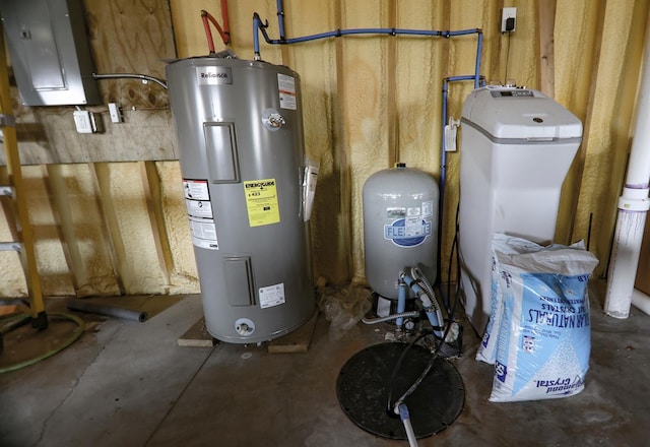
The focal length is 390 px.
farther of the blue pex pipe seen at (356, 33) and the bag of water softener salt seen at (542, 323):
blue pex pipe
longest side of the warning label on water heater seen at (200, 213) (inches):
11.5
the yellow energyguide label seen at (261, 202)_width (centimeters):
12.6
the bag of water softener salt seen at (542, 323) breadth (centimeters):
30.2
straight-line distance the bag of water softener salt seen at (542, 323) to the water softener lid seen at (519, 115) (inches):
29.3
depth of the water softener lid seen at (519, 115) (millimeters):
1431
